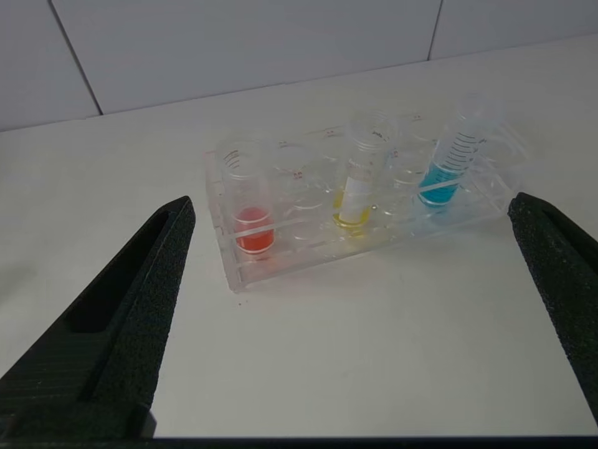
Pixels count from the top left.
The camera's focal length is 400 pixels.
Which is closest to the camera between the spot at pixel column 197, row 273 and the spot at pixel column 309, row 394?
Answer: The spot at pixel column 309, row 394.
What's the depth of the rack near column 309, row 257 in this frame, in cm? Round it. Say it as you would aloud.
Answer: Thirty-two centimetres.
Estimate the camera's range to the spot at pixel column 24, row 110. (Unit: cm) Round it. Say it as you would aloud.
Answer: Forty-two centimetres.
